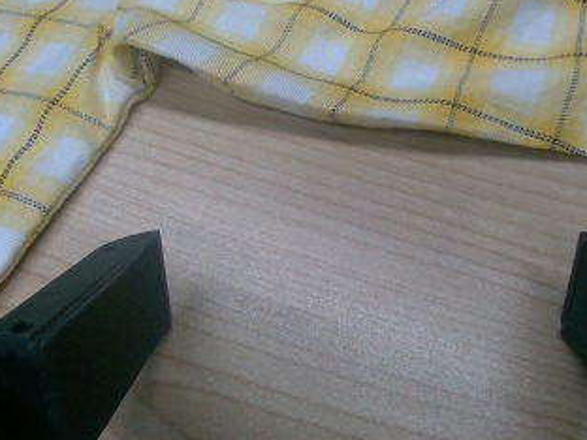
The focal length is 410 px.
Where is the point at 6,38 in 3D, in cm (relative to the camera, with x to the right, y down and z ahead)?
(-9.4, -6.0, 14.2)

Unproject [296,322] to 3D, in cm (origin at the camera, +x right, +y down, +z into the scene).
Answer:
(0.1, 2.4, 9.6)

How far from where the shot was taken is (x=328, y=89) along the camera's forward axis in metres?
0.117

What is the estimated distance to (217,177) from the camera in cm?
11.6

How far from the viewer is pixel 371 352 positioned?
0.091 meters

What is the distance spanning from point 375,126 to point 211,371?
7.6cm

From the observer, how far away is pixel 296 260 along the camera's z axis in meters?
0.103

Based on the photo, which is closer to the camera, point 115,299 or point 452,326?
point 115,299

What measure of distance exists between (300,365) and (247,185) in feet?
0.163

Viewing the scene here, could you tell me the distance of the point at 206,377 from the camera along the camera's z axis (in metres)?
0.092

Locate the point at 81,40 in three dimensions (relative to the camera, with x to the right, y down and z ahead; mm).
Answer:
(-66, -57, 134)

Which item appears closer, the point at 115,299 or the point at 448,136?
the point at 115,299

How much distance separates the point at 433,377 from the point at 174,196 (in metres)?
0.080

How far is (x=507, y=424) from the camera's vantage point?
0.082 meters

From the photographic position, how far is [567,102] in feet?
0.349

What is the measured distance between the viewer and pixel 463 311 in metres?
0.093

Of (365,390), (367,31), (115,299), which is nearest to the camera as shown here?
(115,299)

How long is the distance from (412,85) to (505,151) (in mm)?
33

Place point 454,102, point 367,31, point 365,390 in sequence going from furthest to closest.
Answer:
1. point 367,31
2. point 454,102
3. point 365,390

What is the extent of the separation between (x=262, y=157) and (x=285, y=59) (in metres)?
0.034

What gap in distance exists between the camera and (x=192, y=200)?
113mm

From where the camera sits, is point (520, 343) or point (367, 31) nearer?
point (520, 343)
